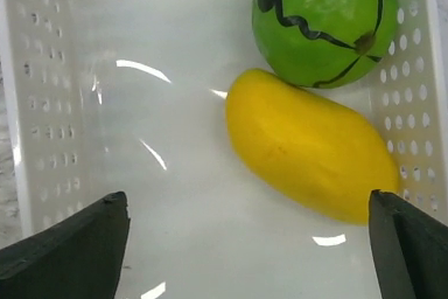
1. Treated as a south-up map, would the yellow mango at (x=312, y=145) lie to the north of the green ball at (x=323, y=12)? Format: JSON
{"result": "yes"}
2. Does moving the yellow mango at (x=312, y=145) to the image centre require increasing its x-coordinate? Format: JSON
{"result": "no"}
